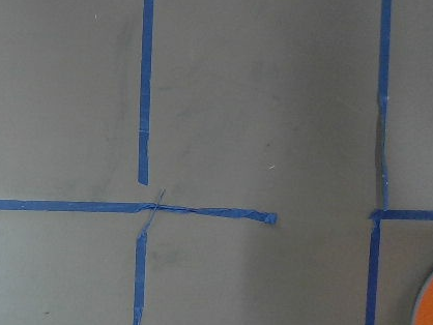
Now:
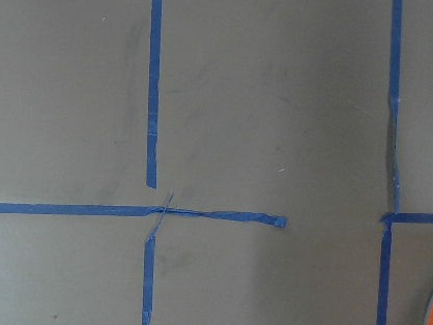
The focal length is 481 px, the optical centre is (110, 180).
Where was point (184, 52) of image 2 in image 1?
[176, 49]
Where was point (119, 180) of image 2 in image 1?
[111, 177]
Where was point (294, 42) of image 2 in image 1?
[285, 40]
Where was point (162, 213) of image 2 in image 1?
[153, 210]
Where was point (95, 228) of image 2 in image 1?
[87, 224]
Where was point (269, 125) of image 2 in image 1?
[260, 123]
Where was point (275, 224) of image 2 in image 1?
[265, 220]
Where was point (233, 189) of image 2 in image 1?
[224, 186]
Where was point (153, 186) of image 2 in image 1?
[145, 183]
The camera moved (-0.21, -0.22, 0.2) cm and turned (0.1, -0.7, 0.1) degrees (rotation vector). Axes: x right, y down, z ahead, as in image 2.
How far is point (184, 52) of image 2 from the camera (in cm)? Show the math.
Match in image 1: (176, 49)
Lens distortion: small
Without the rotation = (176, 49) rotated by (-0.1, 0.7, -0.1) degrees = (182, 50)
Shift in x = 182 - 184 = -2 px, too small to triangulate
Depth by eye ≈ 47.2 cm
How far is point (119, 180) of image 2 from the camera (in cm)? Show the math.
Match in image 1: (111, 177)
Lens distortion: small
Without the rotation = (111, 177) rotated by (-0.1, 0.7, -0.1) degrees = (117, 178)
Shift in x = 117 - 119 = -2 px, too small to triangulate
Depth by eye ≈ 47.9 cm
